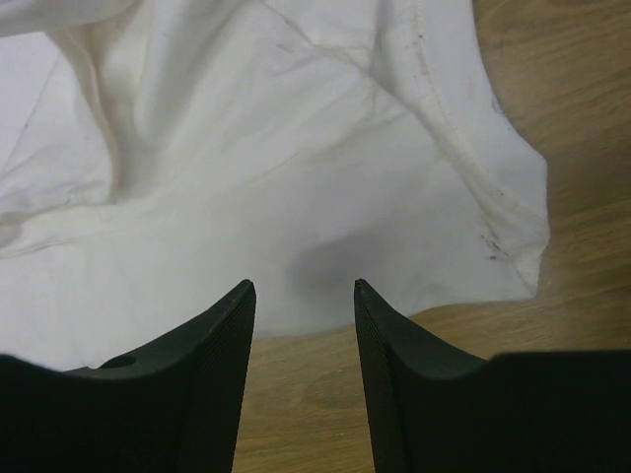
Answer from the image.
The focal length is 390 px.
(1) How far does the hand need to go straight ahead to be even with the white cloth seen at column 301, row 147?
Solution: Still 7 cm.
